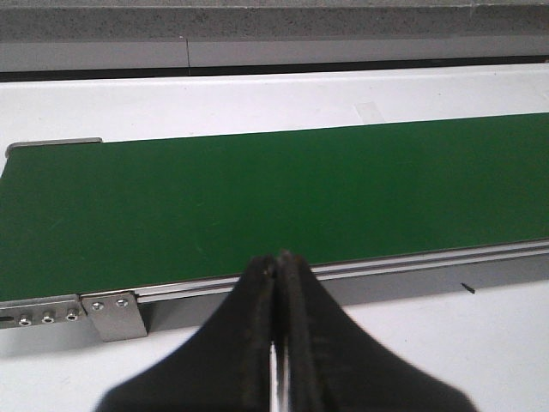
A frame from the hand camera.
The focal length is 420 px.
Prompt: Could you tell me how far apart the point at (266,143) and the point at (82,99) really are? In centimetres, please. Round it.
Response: The distance is about 27 centimeters.

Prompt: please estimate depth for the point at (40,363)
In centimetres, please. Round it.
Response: The point at (40,363) sits about 31 centimeters away.

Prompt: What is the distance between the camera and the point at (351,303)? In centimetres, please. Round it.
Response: Around 36 centimeters.

